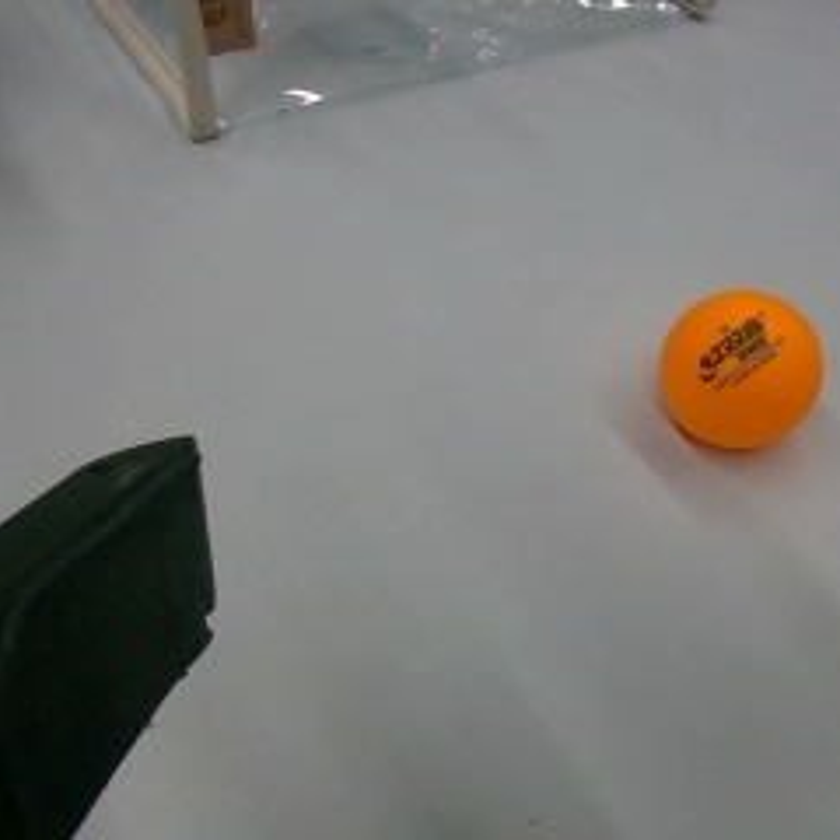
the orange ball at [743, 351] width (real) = 4 cm
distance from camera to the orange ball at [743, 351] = 18 cm
